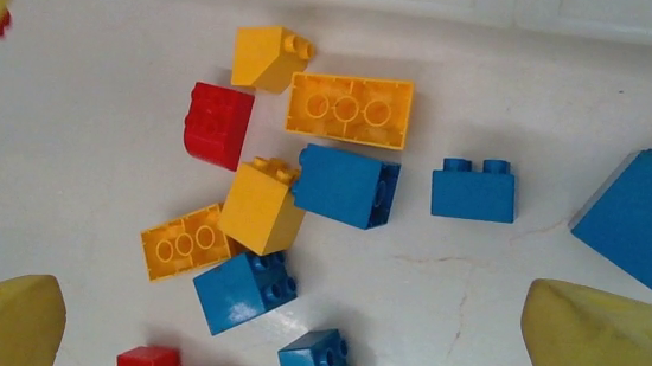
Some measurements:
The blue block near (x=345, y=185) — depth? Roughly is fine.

214 mm

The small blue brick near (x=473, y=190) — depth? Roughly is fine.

187 mm

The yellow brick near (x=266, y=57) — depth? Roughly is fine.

242 mm

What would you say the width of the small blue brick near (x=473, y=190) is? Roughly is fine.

21 mm

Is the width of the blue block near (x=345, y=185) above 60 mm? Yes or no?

no

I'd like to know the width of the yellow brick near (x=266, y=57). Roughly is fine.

41 mm

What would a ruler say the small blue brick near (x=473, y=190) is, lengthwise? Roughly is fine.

31 mm

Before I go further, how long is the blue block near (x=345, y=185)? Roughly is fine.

48 mm

